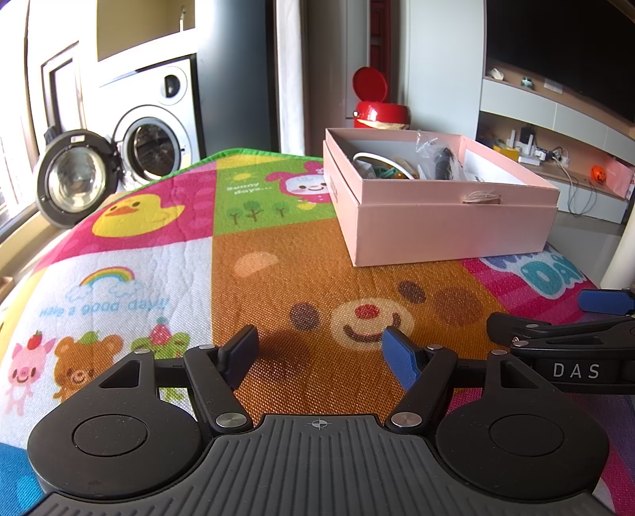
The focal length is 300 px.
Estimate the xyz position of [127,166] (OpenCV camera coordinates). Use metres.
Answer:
(-0.995, -0.495, 1.263)

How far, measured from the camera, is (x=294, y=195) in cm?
33.7

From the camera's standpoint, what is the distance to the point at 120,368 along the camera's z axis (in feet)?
0.251

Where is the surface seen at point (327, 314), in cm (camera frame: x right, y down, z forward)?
(0.6, 3.3, 18.5)

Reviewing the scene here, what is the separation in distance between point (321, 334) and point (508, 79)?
1982 mm

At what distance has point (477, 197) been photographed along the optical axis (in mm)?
196

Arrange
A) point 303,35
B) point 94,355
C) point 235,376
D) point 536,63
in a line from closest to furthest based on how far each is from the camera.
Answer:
point 235,376 → point 94,355 → point 303,35 → point 536,63

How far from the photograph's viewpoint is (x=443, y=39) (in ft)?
3.780

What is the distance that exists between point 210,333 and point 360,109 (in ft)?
4.016

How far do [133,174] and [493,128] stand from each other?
224.3 cm

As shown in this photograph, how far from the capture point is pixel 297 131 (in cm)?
115.3

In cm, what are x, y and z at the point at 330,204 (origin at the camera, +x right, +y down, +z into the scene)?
(1.4, -6.1, 31.5)

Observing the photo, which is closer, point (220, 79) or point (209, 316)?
point (209, 316)

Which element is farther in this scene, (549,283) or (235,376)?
(549,283)

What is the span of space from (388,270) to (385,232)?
32 mm

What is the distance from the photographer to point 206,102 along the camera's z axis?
108.4 cm

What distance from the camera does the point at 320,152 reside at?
1.407 meters

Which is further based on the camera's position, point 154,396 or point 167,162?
point 167,162

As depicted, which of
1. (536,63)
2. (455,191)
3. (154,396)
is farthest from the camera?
(536,63)

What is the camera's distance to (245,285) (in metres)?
0.208

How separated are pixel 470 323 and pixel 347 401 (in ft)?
0.321

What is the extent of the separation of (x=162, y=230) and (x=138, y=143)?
4.562 ft

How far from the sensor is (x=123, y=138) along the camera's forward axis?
3.871 feet
